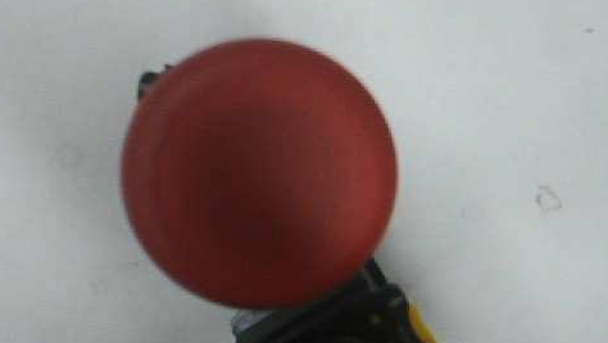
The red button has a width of 3.7cm.
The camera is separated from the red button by 8.3cm.
